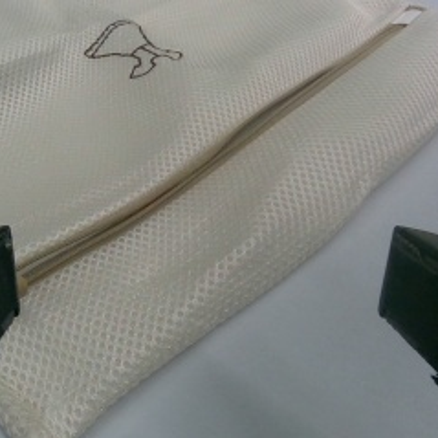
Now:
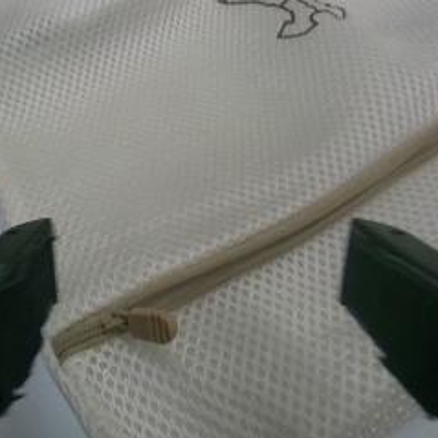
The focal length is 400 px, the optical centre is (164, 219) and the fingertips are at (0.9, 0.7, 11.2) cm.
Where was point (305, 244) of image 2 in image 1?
[142, 223]
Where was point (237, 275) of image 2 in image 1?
[87, 251]
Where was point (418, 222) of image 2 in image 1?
[223, 195]
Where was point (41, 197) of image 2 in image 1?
out of view
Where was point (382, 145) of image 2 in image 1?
[202, 146]
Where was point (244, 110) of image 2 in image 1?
[103, 133]
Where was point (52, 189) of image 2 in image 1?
out of view
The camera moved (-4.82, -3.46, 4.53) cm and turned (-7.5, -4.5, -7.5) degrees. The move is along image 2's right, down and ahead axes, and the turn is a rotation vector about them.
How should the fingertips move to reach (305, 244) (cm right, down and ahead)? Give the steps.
In image 1: (142, 223)
Lens distortion: small
Corrected for the turn = (142, 223) rotated by (7.5, 4.5, 7.5) degrees = (176, 170)
Parallax in x = 176 − 305 = -129 px
Pixels from centre = 176 − 164 = 12 px
Depth = (focal length × move right − pixels from centre × move ahead) ÷ parallax = (400 × (-4.82) − 12 × 4.53) ÷ (-129) = (-1928 − 54.36) ÷ (-129) = -1982.36 ÷ (-129) = 15.4 cm
Right of the camera = (x − centre x) × depth ÷ focal length = (305 − 164) × 15.4 ÷ 400 = 5.4 cm
Down from the camera = (y − centre y) × depth ÷ focal length = (244 − 219) × 15.4 ÷ 400 = 1.0 cm
From the fingertips = (right, down, depth) − fingertips = (5.4, 1.0, 15.4) − (0.9, 0.7, 11.2) = (4.5, 0.3, 4.2) cm
Would closing now pinch that exact spot? no
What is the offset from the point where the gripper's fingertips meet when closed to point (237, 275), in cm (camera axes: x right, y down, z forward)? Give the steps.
In image 1: (87, 251)
Lens distortion: small
Corrected for the turn = (87, 251) rotated by (7.5, 4.5, 7.5) degrees = (119, 190)
Parallax in x = 119 − 237 = -118 px
Pixels from centre = 119 − 164 = -45 px
Depth = (focal length × move right − pixels from centre × move ahead) ÷ parallax = (400 × (-4.82) − (-45) × 4.53) ÷ (-118) = (-1928 − (-203.85)) ÷ (-118) = -1724.15 ÷ (-118) = 14.6 cm
Right of the camera = (x − centre x) × depth ÷ focal length = (237 − 164) × 14.6 ÷ 400 = 2.7 cm
Down from the camera = (y − centre y) × depth ÷ focal length = (275 − 219) × 14.6 ÷ 400 = 2.0 cm
From the fingertips = (right, down, depth) − fingertips = (2.7, 2.0, 14.6) − (0.9, 0.7, 11.2) = (1.8, 1.3, 3.4) cm
Would closing now pinch that exact spot? no
